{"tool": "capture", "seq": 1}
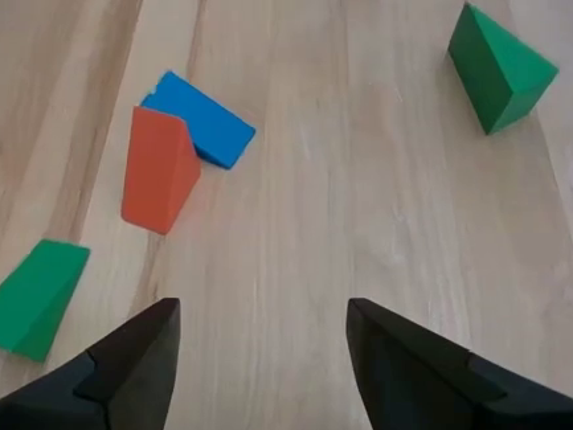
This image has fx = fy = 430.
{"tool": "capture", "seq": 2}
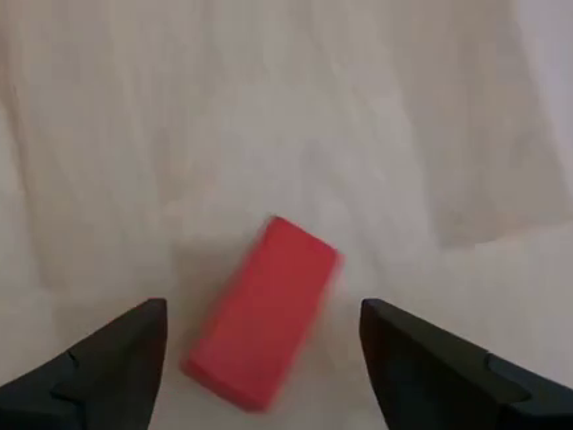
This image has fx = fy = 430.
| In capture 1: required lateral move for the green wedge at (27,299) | Left. |
